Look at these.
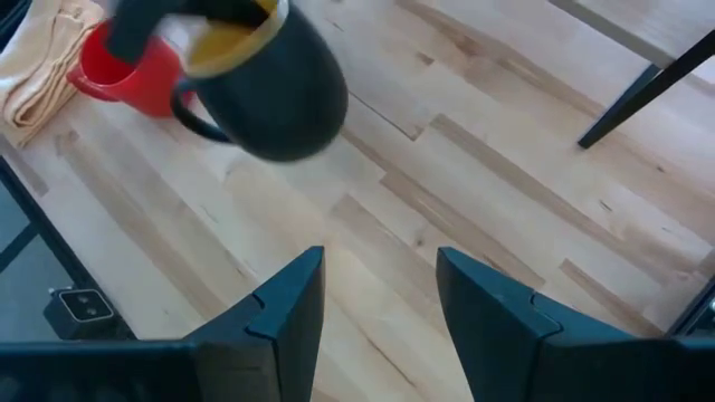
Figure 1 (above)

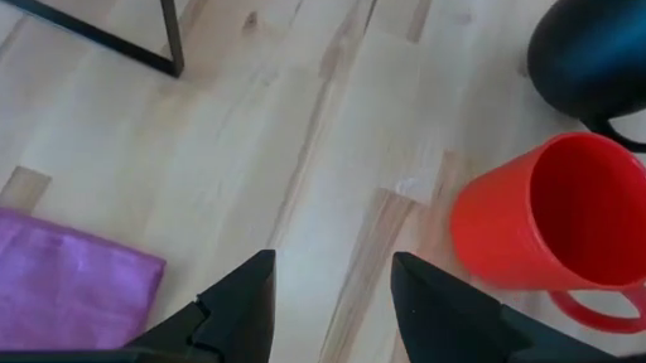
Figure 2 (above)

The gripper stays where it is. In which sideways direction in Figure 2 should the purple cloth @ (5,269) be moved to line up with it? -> right
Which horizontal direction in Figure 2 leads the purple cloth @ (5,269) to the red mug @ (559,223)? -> right
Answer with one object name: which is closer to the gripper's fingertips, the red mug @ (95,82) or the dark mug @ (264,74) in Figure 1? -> the dark mug
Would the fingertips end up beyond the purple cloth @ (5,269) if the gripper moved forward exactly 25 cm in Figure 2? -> yes
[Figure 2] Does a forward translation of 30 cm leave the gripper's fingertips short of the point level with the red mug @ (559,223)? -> no
